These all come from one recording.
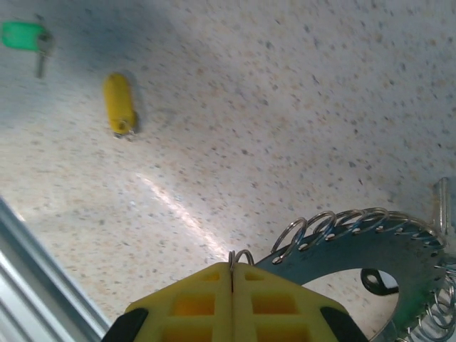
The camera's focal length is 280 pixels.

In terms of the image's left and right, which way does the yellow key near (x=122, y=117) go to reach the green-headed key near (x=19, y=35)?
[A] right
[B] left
[B] left
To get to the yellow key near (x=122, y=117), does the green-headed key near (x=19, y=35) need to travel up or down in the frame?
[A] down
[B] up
[A] down
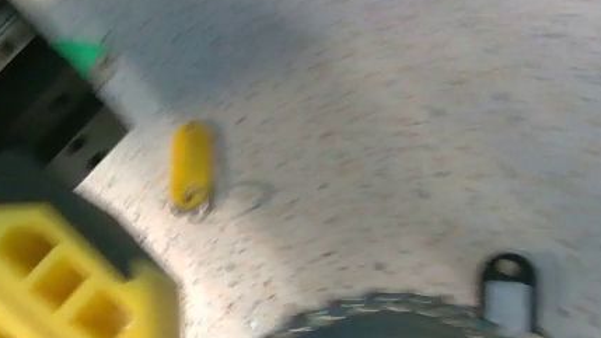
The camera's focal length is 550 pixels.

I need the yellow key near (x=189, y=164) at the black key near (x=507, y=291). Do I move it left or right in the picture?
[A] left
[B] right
[B] right
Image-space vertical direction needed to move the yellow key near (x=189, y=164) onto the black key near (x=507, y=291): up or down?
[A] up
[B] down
[B] down
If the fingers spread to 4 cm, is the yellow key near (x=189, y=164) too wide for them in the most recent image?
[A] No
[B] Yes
[A] No
